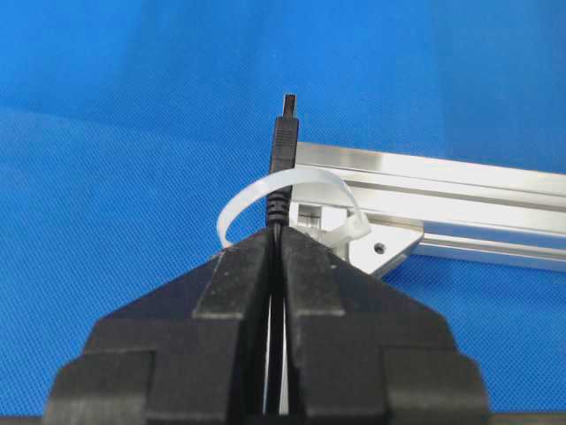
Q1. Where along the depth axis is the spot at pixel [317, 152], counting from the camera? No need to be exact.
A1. 21 cm.

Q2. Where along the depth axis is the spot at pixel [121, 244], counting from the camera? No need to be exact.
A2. 22 cm.

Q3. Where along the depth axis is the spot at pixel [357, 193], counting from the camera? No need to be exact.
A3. 20 cm.

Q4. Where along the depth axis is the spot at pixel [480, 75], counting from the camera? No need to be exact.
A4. 28 cm.

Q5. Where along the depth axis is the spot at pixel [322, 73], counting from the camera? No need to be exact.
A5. 27 cm.

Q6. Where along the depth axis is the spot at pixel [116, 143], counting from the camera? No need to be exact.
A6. 25 cm.

